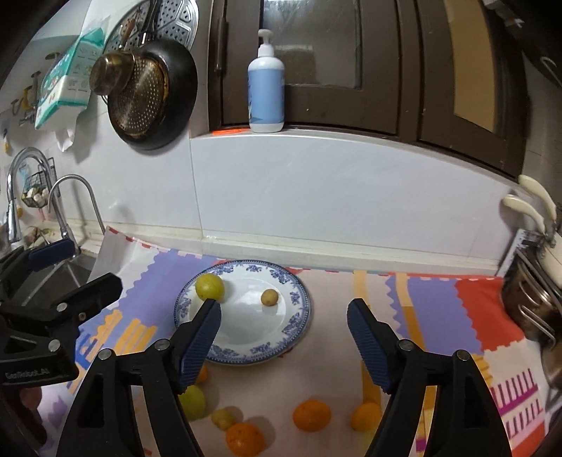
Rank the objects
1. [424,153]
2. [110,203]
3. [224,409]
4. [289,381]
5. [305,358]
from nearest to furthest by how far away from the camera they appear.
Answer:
[224,409] → [289,381] → [305,358] → [424,153] → [110,203]

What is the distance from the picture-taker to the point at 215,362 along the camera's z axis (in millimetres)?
237

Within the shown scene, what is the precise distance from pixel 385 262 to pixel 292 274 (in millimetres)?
178

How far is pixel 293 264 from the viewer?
1.357 feet

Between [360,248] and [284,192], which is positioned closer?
[284,192]

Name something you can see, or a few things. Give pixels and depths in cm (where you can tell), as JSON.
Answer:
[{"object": "yellow-green fruit", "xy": [209, 286], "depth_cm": 31.5}, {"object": "blue-and-white plate", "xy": [298, 320], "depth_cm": 30.3}, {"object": "small yellowish fruit", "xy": [269, 297], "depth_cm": 32.8}, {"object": "pump bottle", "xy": [266, 91], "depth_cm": 27.6}, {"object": "curved faucet", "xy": [92, 196]}]

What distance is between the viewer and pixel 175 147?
337 millimetres

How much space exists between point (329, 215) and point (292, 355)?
0.233 m

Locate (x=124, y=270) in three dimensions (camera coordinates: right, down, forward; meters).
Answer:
(-0.365, 0.065, 0.395)

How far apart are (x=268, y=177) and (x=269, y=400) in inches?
12.85

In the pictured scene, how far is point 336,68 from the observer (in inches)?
11.48

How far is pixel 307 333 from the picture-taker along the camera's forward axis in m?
0.296

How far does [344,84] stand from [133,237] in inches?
22.06

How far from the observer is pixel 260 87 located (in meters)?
0.271

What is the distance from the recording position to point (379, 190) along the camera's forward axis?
326mm

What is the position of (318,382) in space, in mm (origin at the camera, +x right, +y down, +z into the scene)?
(43, 176, 228)

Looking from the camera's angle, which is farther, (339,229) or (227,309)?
(339,229)

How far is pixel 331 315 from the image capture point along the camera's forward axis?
1.063 ft
